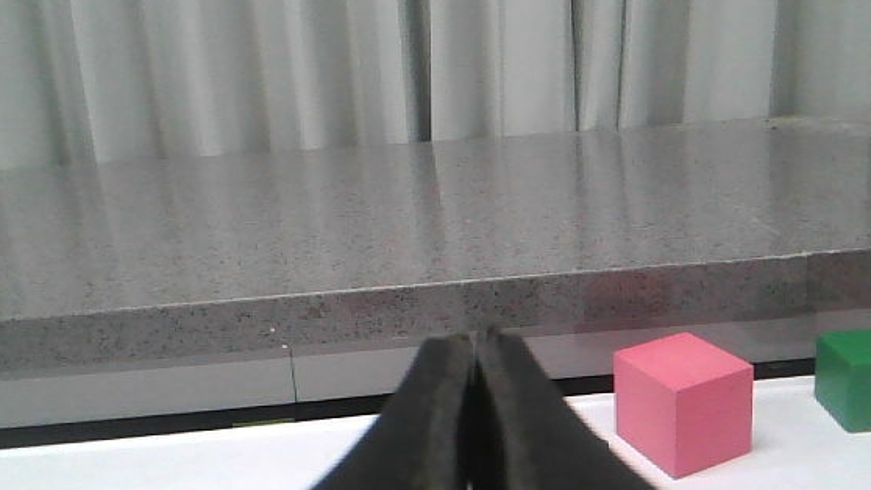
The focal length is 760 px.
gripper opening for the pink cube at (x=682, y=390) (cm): 8
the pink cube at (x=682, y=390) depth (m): 0.44
